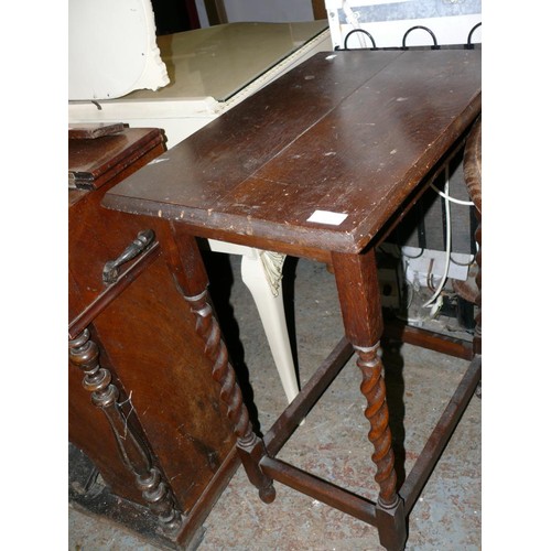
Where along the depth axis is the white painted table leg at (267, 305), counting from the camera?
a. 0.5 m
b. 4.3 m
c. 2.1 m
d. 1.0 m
c. 2.1 m

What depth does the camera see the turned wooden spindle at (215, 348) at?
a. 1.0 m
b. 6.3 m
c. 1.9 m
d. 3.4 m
c. 1.9 m

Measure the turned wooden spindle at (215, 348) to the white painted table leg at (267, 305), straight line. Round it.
0.3 m

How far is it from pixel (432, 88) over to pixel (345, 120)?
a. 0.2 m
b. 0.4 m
a. 0.2 m

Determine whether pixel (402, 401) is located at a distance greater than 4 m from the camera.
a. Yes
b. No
b. No

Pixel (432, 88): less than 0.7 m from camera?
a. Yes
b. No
b. No

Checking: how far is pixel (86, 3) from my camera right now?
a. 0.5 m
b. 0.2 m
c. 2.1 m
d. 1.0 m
c. 2.1 m

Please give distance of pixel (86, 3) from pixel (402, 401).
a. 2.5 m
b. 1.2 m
b. 1.2 m

